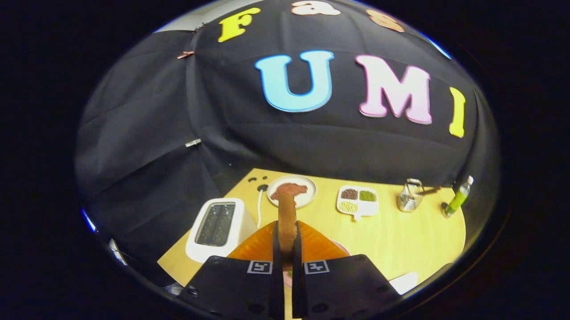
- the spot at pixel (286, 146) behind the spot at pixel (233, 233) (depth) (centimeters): 44.1
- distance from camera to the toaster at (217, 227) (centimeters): 26.0
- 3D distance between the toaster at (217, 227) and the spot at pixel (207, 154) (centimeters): 73.0
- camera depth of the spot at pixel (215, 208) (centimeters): 32.1
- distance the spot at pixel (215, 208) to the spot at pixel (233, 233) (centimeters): 11.1
